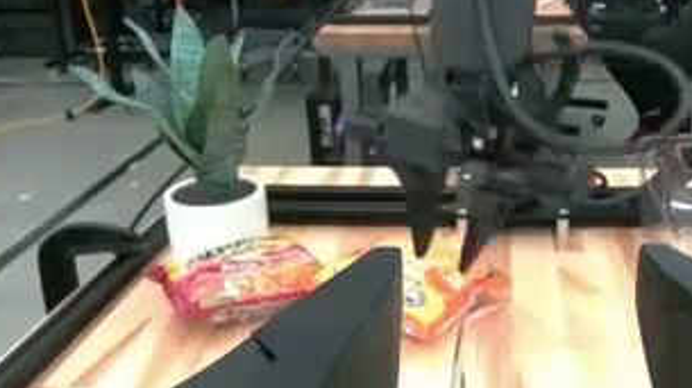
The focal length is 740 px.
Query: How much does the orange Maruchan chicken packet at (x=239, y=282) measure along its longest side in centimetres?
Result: 13.5 centimetres
